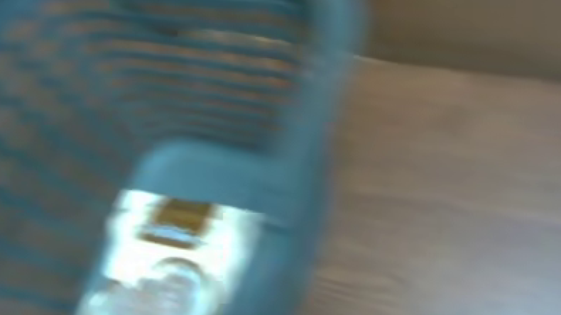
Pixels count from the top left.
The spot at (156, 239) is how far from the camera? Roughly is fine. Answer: It's about 47cm away.
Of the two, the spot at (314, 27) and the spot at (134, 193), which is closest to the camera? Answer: I'd say the spot at (314, 27).
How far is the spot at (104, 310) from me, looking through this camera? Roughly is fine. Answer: I'd say 45cm.
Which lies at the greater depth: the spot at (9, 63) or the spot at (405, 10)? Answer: The spot at (405, 10), it's more distant.
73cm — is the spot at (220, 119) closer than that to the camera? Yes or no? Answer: yes
